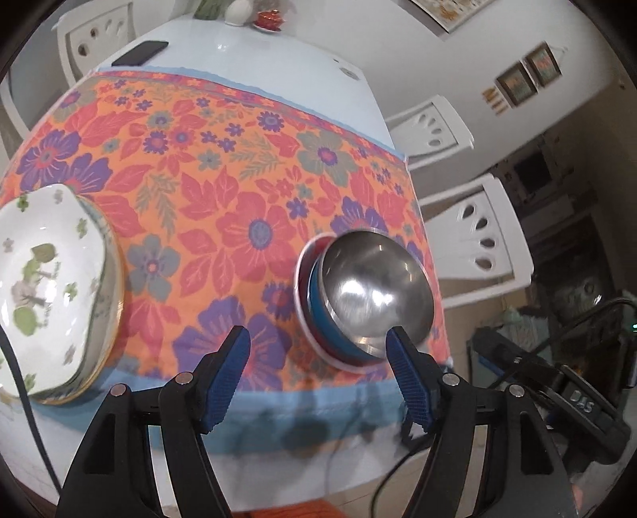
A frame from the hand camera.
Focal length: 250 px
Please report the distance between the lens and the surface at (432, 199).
72.3 cm
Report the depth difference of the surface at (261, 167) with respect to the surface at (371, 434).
5.6 cm
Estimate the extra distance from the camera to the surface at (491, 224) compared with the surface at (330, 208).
22.5 cm
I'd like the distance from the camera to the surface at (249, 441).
18.9 cm
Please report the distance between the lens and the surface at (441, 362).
35.2 cm
